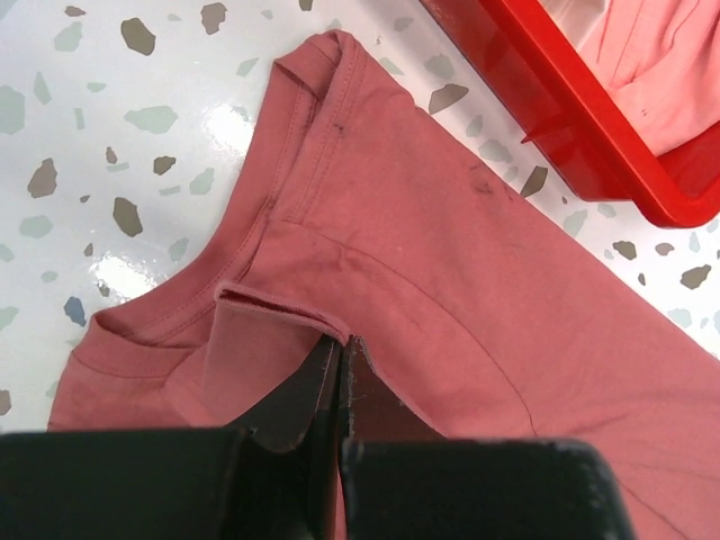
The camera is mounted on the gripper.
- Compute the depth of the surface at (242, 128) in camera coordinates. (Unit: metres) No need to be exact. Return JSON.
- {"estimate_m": 0.23}
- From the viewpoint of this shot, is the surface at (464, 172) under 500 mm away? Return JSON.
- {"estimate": true}
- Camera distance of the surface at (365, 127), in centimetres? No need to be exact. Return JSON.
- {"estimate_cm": 23}
